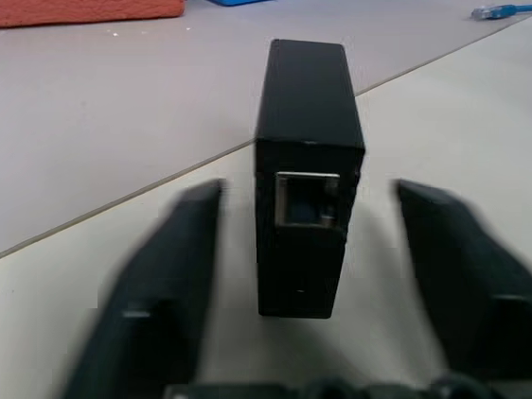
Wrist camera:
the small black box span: 0.075 meters.
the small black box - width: 0.020 meters.
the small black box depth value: 0.071 meters.
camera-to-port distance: 0.079 meters.
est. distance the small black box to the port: 0.016 meters.
